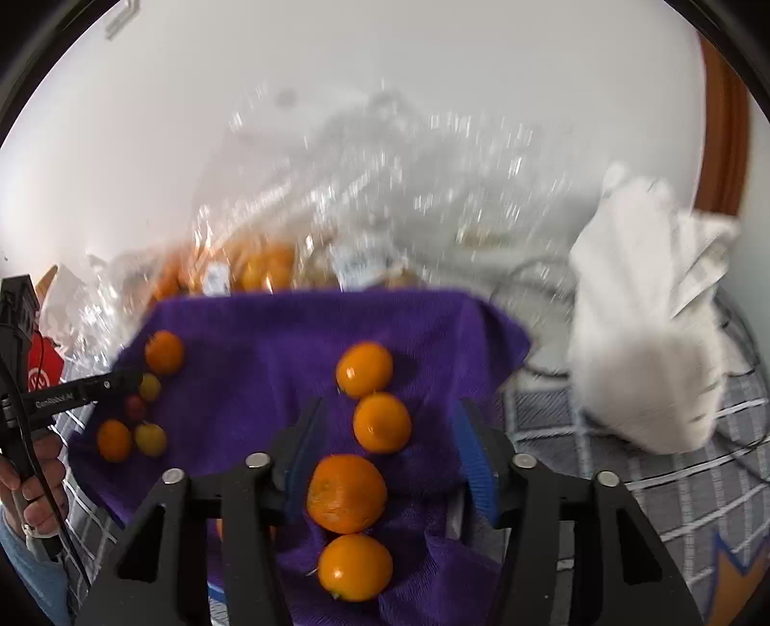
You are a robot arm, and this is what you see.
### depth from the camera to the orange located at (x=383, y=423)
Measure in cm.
14.6

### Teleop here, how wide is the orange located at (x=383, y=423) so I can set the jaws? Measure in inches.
1.2

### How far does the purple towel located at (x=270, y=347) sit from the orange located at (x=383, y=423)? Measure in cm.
12.9

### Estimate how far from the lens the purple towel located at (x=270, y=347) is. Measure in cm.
22.7

